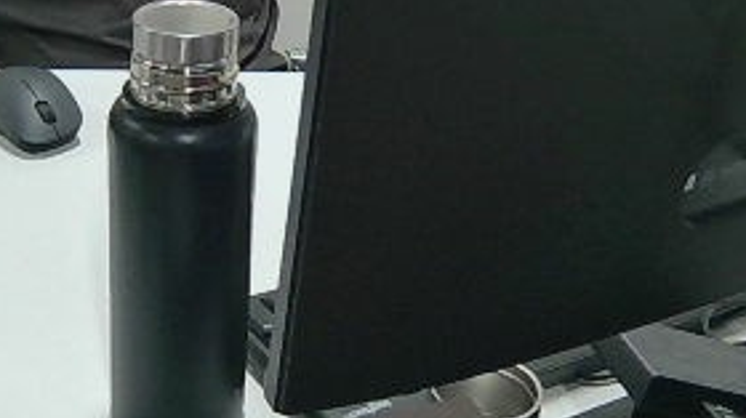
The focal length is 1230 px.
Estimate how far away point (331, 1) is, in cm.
37.0
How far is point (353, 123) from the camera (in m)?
0.397
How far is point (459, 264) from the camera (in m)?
0.454
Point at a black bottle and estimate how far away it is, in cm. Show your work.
Position in the image: (182, 121)
Edge pixels: (110, 224), (249, 224)
Apparent span = 249 - 110 = 139 px
Physical span ≈ 6.6 cm
Depth = focal length * physical span / apparent span = 1230 * 6.6 / 139 = 58.4 cm
